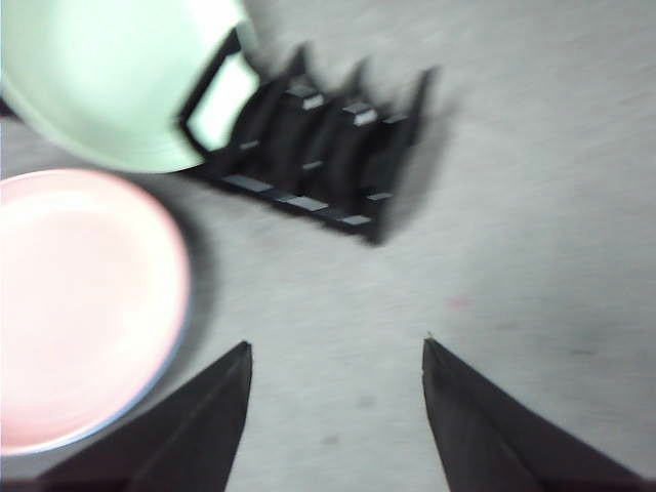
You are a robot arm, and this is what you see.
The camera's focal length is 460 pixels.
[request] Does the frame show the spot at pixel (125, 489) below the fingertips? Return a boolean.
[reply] true
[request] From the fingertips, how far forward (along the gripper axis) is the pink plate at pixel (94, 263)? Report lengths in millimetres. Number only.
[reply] 225
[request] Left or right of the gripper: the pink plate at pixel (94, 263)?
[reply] left
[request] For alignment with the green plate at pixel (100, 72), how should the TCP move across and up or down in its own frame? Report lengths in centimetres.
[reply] left by 17.2, up by 6.7
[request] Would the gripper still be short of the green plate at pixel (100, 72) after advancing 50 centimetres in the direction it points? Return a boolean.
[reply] false
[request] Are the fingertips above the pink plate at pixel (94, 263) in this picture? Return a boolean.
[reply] false
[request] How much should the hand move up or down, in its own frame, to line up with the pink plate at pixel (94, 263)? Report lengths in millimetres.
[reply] down by 72
